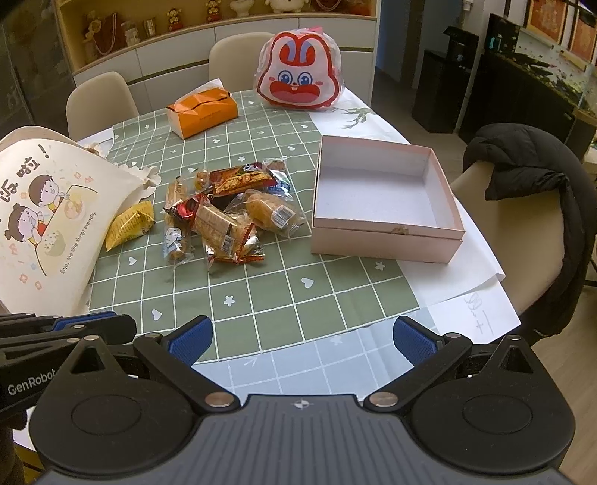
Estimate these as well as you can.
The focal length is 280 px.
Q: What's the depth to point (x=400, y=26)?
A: 2285 mm.
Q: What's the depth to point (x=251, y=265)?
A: 362 mm.
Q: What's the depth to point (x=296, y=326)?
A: 311 mm.
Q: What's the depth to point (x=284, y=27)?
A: 1069 mm.
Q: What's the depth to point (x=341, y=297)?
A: 332 mm.
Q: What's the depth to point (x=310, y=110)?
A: 632 mm.
